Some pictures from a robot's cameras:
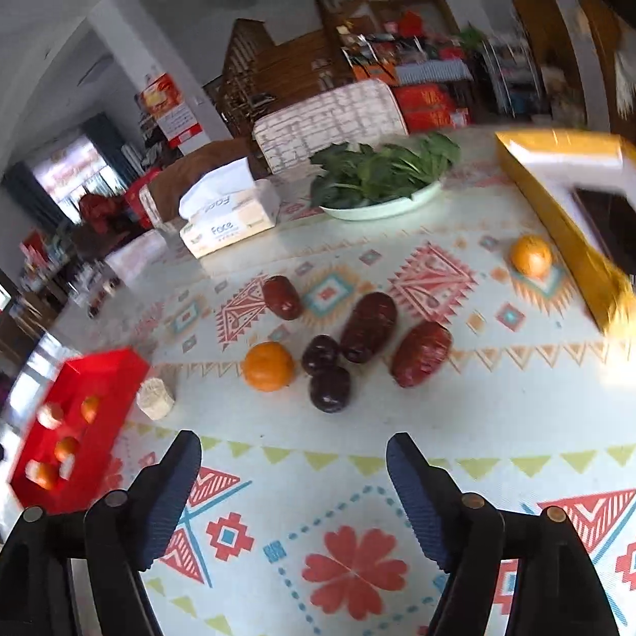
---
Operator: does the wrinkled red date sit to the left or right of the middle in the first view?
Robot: Right
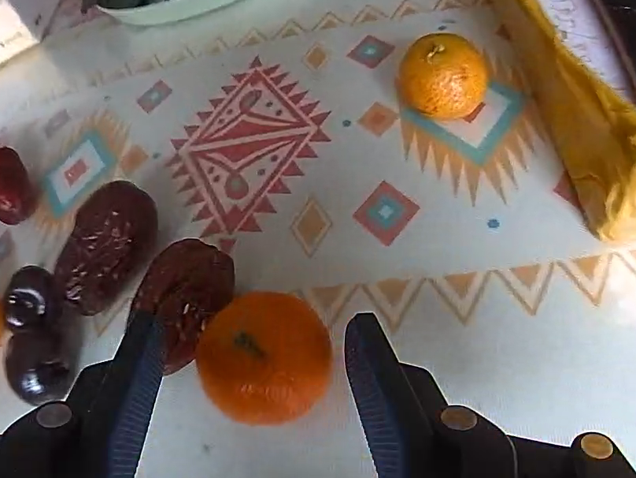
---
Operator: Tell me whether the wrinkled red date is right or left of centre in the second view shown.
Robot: Left
